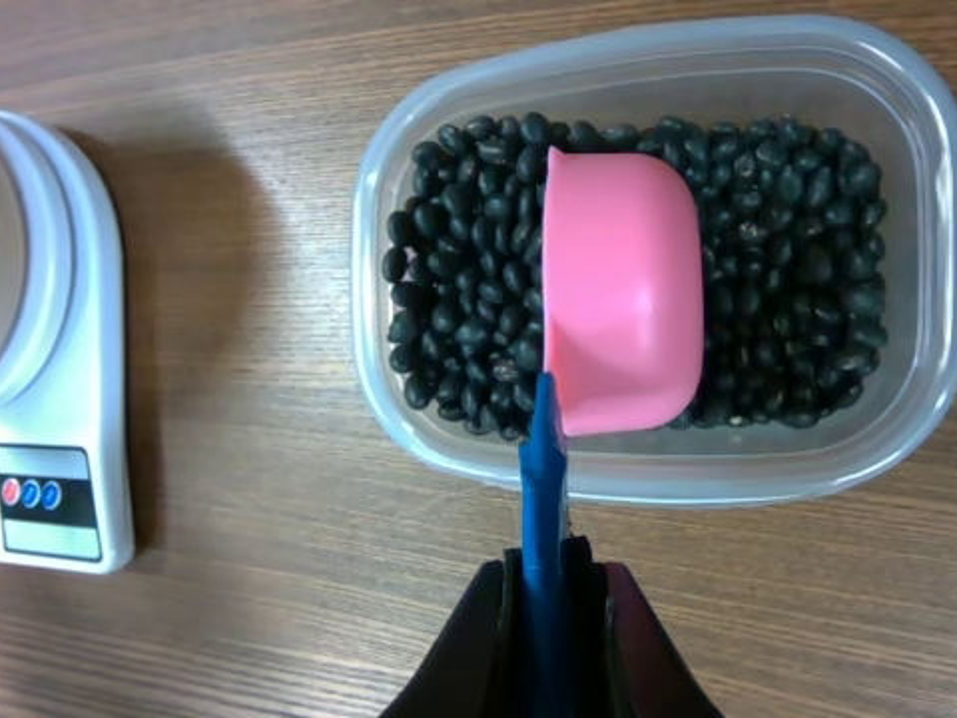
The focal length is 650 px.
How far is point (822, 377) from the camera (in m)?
0.182
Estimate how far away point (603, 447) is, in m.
0.191
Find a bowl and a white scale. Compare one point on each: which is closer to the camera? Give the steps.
Bowl: at (816, 68), depth ≈ 15.6 cm
White scale: at (28, 437), depth ≈ 30.1 cm
Depths: 15.6 < 30.1
Answer: bowl
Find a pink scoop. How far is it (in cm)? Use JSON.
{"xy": [621, 222], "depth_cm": 13.6}
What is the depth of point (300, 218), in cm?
28.1
